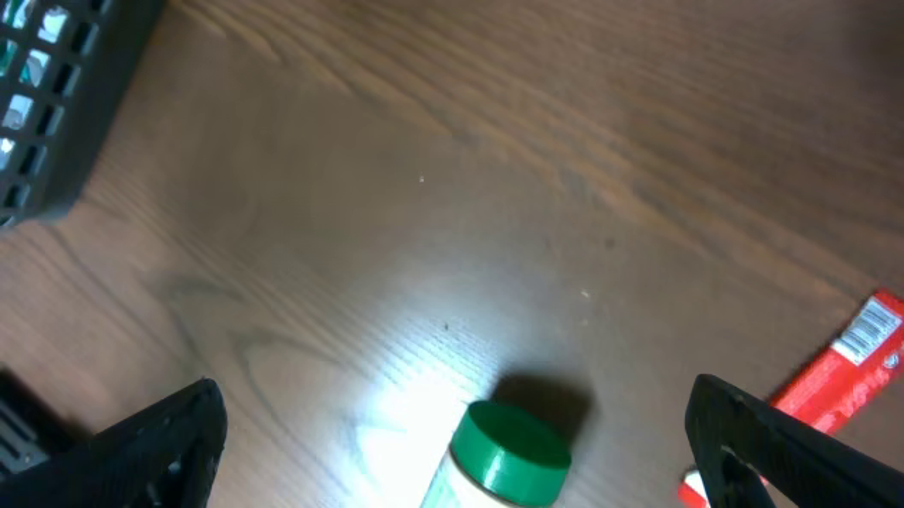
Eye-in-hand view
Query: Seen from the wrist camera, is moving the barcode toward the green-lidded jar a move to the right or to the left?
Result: Left.
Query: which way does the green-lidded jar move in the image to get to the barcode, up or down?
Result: Up.
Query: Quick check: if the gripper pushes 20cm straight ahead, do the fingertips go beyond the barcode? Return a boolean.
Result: True
